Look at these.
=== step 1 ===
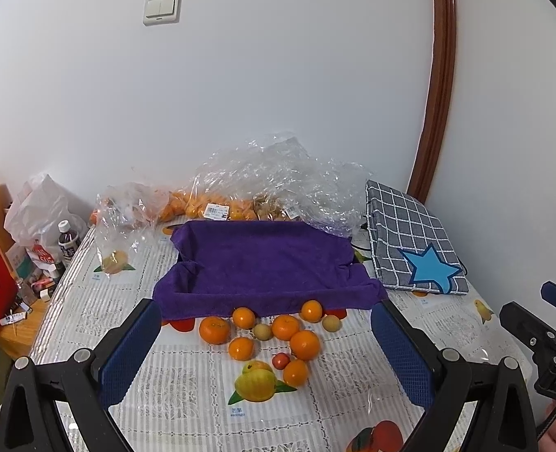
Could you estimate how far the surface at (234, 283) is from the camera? roughly 42.1 cm
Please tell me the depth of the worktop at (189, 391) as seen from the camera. roughly 24.8 cm
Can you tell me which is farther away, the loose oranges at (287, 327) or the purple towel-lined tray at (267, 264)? the purple towel-lined tray
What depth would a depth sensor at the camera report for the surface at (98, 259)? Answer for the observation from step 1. roughly 41.0 cm
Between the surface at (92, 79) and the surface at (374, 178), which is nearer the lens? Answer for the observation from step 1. the surface at (92, 79)
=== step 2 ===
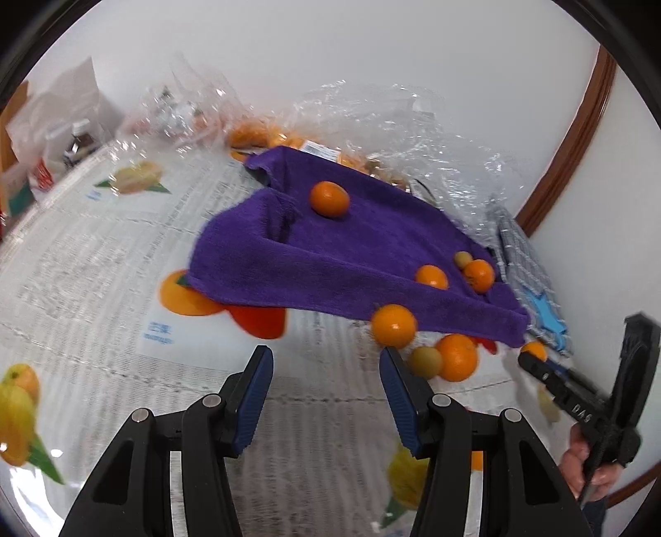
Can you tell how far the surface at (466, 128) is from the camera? roughly 42.3 cm
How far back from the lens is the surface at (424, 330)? roughly 20.7 cm
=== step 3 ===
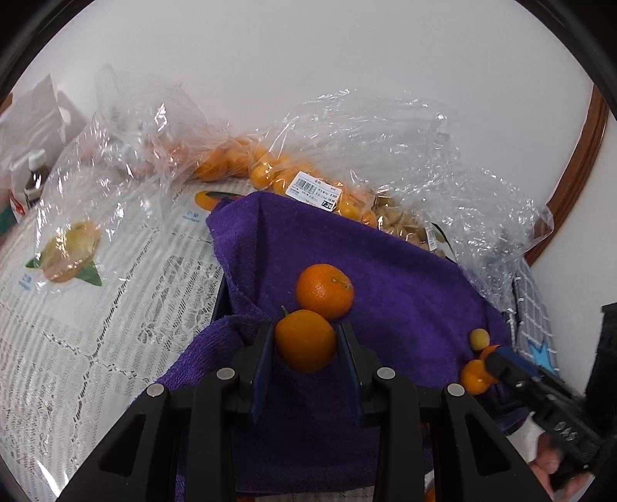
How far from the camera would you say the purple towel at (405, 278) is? roughly 24.9 cm
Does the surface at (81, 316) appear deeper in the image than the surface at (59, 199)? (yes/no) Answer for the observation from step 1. no
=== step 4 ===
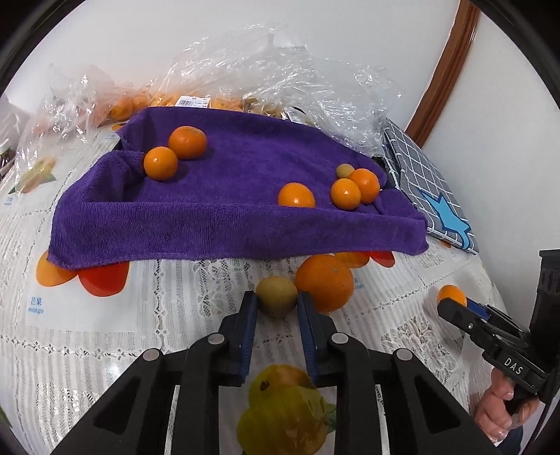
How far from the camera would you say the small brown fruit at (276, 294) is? roughly 11.9 cm
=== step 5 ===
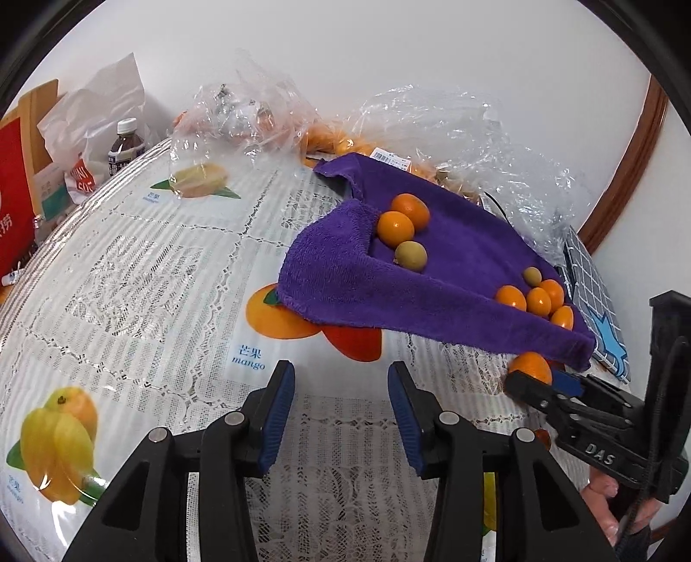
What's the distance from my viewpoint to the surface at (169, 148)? roughly 23.9 cm
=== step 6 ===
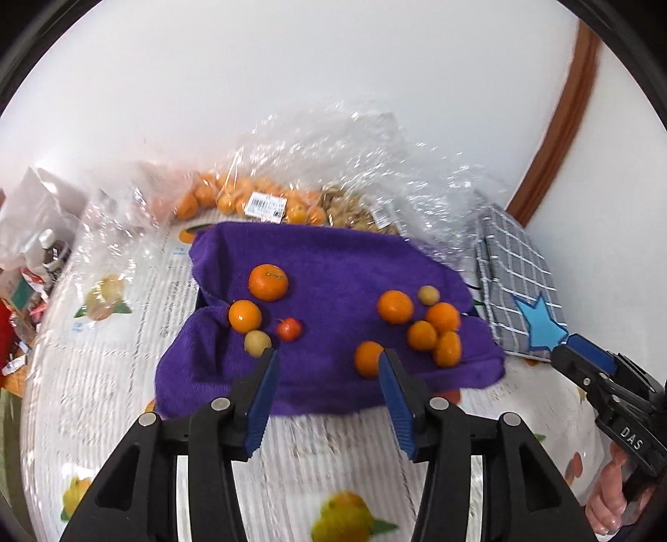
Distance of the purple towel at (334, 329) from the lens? roughly 26.9 cm
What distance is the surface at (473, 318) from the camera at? roughly 29.6 cm
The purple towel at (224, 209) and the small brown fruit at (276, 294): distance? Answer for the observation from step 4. roughly 5.8 cm
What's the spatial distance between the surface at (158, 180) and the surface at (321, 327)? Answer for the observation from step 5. roughly 21.3 cm
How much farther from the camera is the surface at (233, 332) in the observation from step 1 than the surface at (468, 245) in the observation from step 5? 4.8 cm
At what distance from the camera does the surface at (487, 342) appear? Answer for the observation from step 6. roughly 26.7 cm
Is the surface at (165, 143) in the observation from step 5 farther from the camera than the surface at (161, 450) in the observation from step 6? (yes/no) yes
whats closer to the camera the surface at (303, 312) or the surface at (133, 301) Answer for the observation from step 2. the surface at (133, 301)
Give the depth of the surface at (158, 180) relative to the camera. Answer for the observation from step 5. roughly 19.1 cm
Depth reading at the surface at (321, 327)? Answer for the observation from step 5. roughly 15.1 cm
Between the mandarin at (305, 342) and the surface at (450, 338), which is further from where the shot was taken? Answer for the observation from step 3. the surface at (450, 338)
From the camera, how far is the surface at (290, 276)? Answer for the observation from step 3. roughly 18.9 cm
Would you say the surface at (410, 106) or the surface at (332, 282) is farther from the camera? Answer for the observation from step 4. the surface at (410, 106)
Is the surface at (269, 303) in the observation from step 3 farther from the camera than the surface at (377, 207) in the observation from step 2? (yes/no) no
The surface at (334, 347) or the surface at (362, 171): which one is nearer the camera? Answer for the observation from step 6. the surface at (334, 347)
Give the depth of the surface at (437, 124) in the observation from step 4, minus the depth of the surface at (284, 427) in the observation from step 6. 27.0 cm
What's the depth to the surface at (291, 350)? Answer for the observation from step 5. roughly 13.5 cm
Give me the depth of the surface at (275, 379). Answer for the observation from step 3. roughly 12.7 cm
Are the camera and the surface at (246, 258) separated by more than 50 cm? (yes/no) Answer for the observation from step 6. no
